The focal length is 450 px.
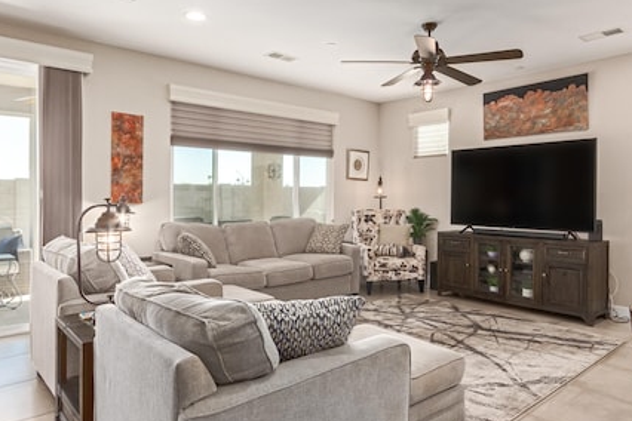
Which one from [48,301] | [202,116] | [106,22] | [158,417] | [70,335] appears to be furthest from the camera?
[202,116]

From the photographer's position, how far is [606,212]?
471 cm

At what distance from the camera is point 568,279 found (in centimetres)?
444

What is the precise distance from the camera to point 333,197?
6.40 m

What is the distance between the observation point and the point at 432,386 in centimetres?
212

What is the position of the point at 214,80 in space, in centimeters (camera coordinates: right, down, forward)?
(-117, -150, 517)

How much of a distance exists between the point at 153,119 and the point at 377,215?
3.07 m

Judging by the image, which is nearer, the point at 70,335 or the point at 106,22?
the point at 70,335

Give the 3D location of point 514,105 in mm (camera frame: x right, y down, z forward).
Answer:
(2359, -1253, 5344)

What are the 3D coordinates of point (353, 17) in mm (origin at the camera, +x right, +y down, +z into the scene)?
(306, -1572, 3605)

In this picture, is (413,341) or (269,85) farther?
(269,85)

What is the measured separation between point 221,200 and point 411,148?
2.84 meters

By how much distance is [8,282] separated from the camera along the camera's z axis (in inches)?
162

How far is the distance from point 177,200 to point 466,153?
3.45 metres

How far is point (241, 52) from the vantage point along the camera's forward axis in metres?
4.56

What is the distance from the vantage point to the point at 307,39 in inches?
163

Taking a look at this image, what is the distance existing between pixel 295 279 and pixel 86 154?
2357 millimetres

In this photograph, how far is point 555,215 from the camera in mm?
4714

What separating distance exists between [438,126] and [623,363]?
368 cm

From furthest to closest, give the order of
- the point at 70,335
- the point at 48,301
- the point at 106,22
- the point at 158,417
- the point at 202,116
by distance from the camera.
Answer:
the point at 202,116, the point at 106,22, the point at 48,301, the point at 70,335, the point at 158,417

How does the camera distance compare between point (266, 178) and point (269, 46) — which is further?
point (266, 178)

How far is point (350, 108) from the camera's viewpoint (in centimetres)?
656

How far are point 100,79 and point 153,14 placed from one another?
112cm
